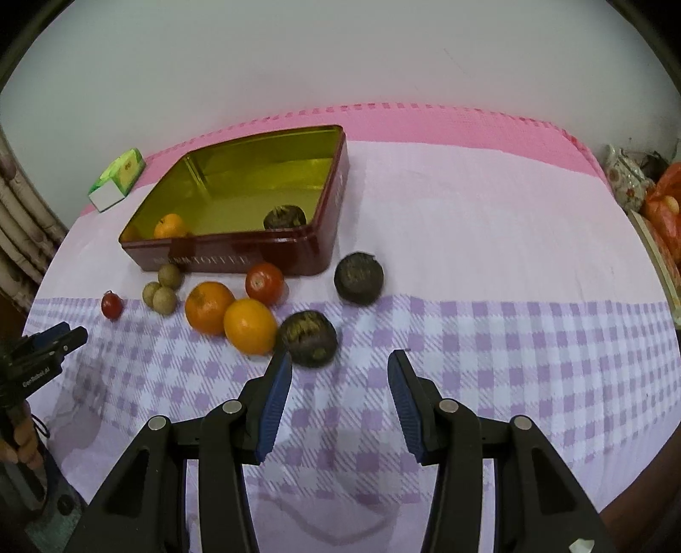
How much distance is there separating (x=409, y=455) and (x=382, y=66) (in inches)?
20.80

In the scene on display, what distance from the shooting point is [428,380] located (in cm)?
9.0

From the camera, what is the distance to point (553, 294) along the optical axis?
172mm

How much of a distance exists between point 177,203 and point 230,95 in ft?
0.89

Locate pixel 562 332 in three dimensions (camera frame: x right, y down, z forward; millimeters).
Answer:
(183, 36, 154)

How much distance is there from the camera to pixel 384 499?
0.12m

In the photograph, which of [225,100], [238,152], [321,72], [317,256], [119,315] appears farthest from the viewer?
[225,100]

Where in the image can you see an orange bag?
(664, 213)

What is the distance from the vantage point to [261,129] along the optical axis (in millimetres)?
394

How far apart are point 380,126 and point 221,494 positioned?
0.43 m

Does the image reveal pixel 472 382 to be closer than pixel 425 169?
Yes

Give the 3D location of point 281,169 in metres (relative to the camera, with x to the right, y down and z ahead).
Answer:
(-0.072, -0.151, 0.304)

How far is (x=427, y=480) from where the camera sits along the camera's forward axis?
0.12 metres

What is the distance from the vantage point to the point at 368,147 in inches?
12.18

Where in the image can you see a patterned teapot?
[626, 179]

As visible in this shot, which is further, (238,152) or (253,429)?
(238,152)

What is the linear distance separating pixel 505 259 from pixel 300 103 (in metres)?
0.44

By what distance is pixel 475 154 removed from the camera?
0.935 feet

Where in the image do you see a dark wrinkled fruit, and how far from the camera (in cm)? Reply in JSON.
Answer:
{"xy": [284, 218], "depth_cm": 21.9}

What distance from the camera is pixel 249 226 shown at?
25.5 cm
